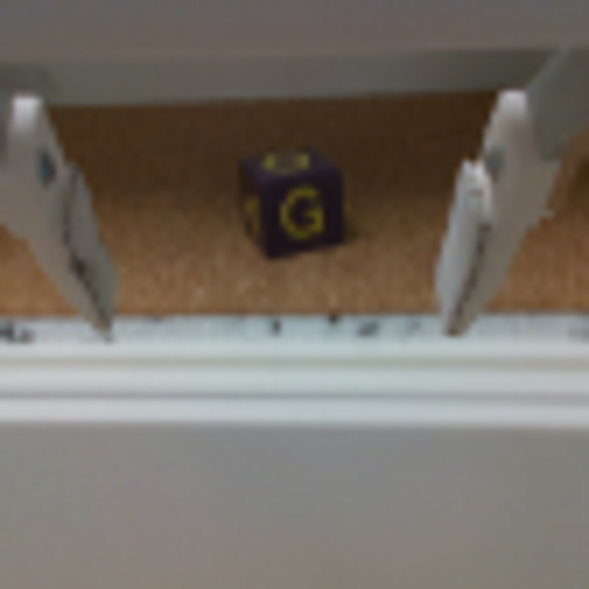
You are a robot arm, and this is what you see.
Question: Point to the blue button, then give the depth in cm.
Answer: Can't see any blue button

Question: At which pixel can you see the purple block, and how far away, in cm?
Answer: (298,206), 30.0 cm

Question: Give me the range from the camera to pixel (164,122). I need it in cm. Leave out the unit.
Answer: 50.4

